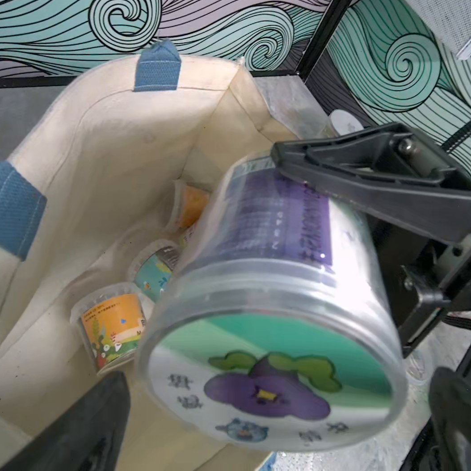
Q: How far to the side of the end effector does the small jar seen at (x=111, y=324) lie (metres)? Round it.
A: Left 0.18 meters
Q: Would moving the gripper 0.1 meters in its pointing direction leave it still before the open canvas bag seen at (x=78, y=152)?
A: Yes
Q: The small jar seen at (x=111, y=324) — how far ahead of the fingertips along the approach axis (metres)? Round it.
A: 0.17 meters
Q: From the wrist camera view, is the open canvas bag seen at (x=78, y=152) on the gripper's left side?
A: Yes
